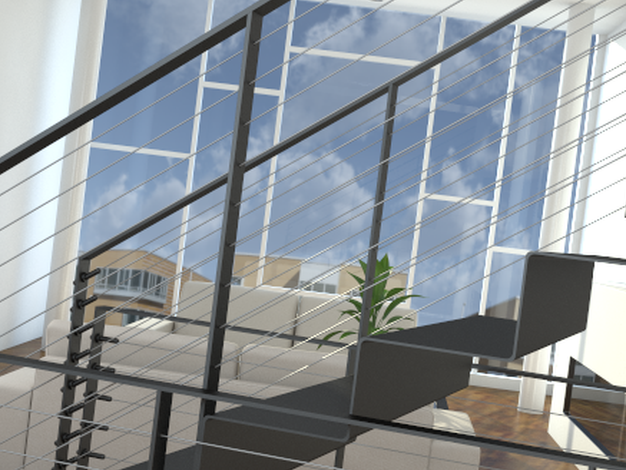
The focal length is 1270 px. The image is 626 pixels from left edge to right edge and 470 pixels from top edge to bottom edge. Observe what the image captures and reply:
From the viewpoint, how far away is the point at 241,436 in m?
2.24

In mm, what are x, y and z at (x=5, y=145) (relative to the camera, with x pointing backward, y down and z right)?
(-6936, -486, -1675)

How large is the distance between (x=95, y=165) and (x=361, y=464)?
500cm

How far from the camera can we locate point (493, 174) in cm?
845

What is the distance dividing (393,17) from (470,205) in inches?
53.2

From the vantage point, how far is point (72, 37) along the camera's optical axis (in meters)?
8.08

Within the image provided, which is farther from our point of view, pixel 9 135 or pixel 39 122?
pixel 39 122

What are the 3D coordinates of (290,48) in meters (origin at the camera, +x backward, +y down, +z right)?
(-8.47, -1.24, -0.15)

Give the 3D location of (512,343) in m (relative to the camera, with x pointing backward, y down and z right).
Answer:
(-2.21, 0.19, 0.35)

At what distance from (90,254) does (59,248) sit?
14.8 feet

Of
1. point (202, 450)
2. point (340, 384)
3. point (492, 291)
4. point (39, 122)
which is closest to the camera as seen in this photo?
point (202, 450)

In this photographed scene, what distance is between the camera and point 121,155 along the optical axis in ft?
28.1

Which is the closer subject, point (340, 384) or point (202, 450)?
point (202, 450)

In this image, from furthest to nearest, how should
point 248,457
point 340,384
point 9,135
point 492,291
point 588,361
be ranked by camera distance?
point 492,291, point 9,135, point 588,361, point 340,384, point 248,457

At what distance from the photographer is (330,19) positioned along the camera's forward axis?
27.8 ft

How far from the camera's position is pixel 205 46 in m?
2.12

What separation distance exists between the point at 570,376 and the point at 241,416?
4.52 meters

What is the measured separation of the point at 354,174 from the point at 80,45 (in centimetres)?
204

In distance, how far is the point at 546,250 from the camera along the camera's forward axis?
7395 mm

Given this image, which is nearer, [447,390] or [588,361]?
[447,390]

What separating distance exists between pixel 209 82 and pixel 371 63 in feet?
3.56

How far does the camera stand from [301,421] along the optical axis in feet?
6.94

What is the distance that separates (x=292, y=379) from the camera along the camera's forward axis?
13.4 feet
